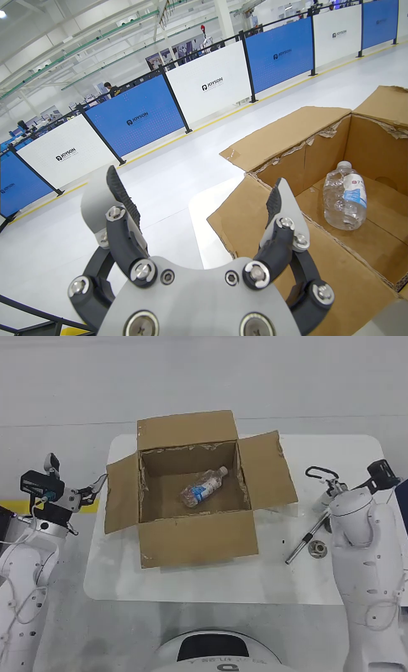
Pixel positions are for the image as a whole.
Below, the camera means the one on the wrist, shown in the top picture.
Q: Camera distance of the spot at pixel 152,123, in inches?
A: 106.5
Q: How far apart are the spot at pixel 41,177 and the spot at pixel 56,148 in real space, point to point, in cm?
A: 73.4
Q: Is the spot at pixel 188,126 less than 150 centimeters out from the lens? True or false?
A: False.
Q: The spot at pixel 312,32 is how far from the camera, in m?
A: 2.553
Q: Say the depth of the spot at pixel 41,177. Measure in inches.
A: 107.0
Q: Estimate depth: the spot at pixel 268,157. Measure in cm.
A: 33.6
